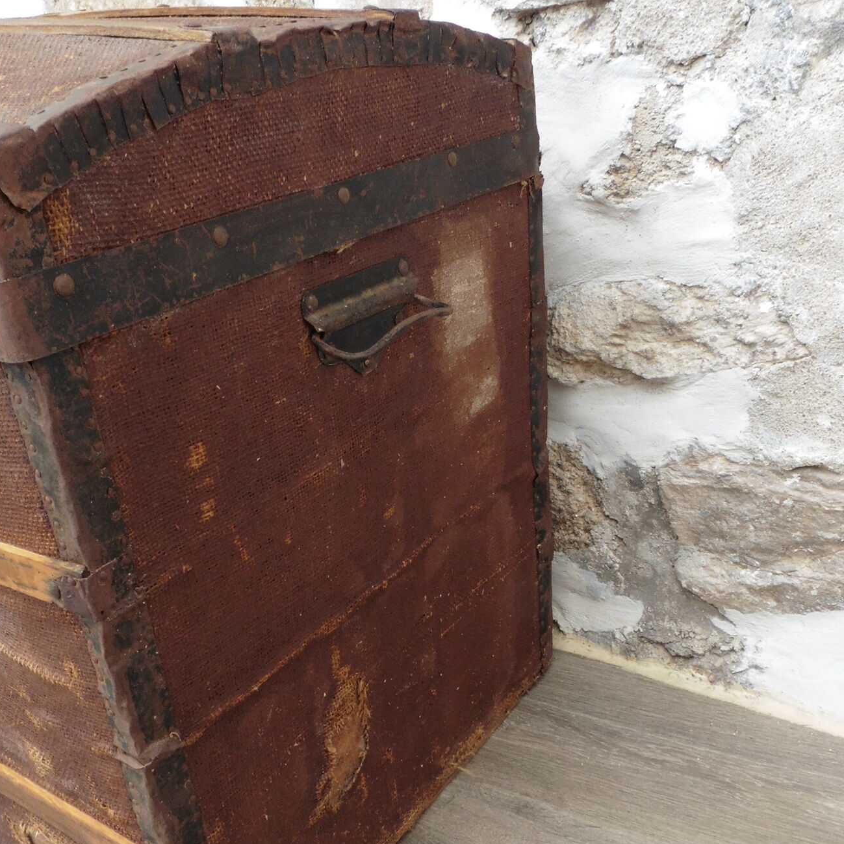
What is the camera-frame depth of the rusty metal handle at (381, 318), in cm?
60.4
